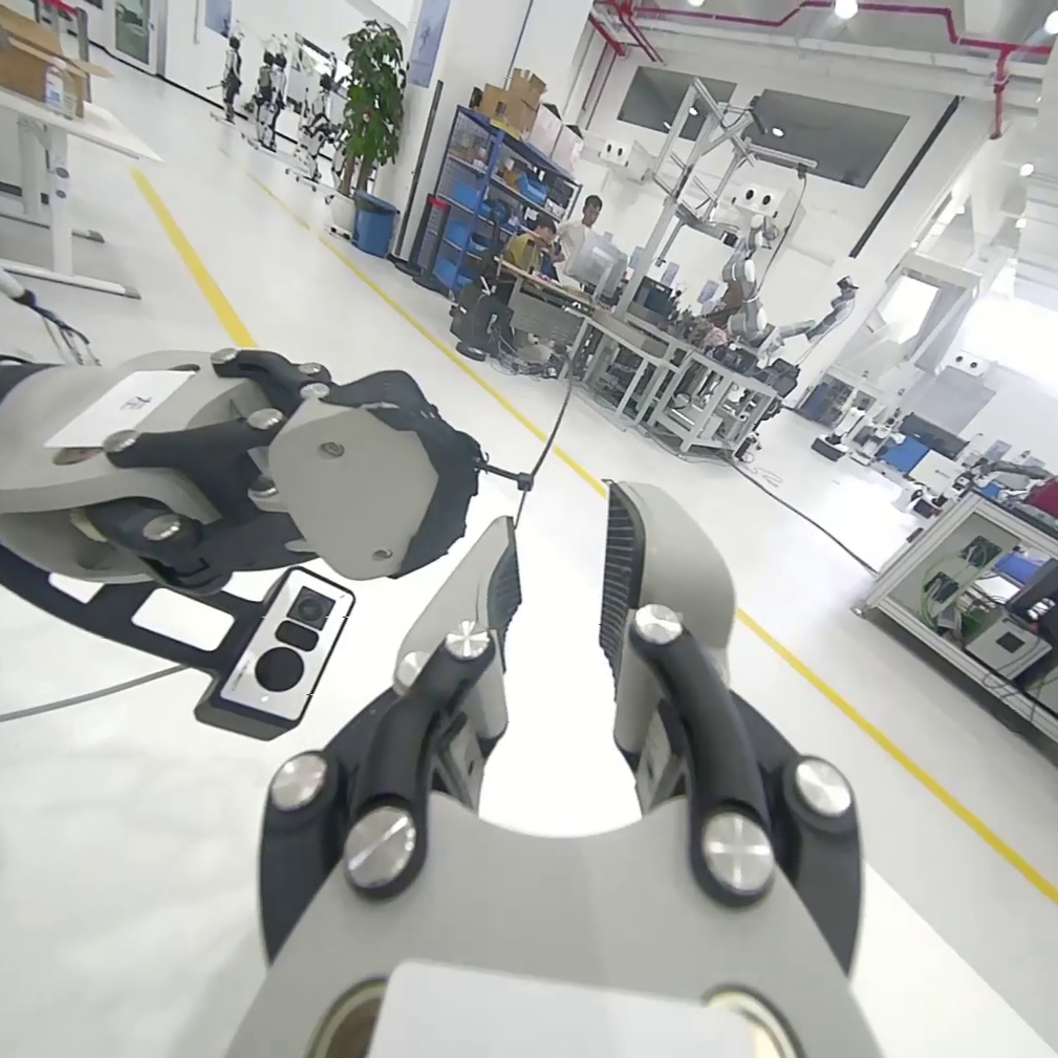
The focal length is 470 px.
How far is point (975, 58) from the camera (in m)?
3.96
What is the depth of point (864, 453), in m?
5.99
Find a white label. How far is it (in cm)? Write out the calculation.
Location: (459, 1036)
Opposite edges: (374, 1034), (749, 1034)
Size in the image = 749 - 374 = 375 px
Actual size ≈ 3.6 cm
Depth = focal length × actual size / size in the image = 470 × 3.6 / 375 = 4.5 cm
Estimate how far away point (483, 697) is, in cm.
8.2
